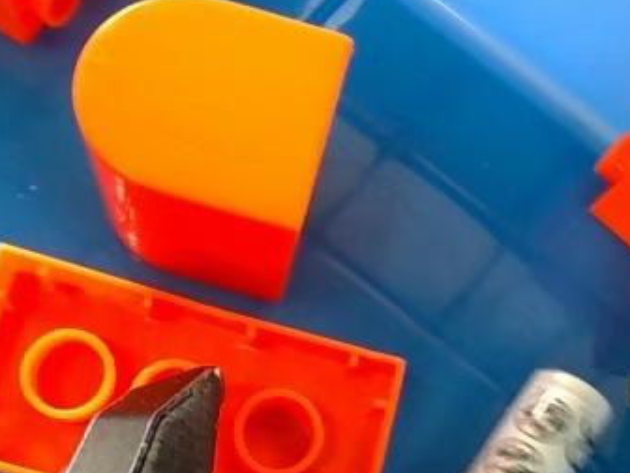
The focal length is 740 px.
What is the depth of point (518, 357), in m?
0.15
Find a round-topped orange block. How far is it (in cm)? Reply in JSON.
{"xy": [214, 136], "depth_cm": 10.9}
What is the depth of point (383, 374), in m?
0.12
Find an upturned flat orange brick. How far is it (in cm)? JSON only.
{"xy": [141, 329], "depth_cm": 11.8}
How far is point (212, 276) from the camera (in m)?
0.13
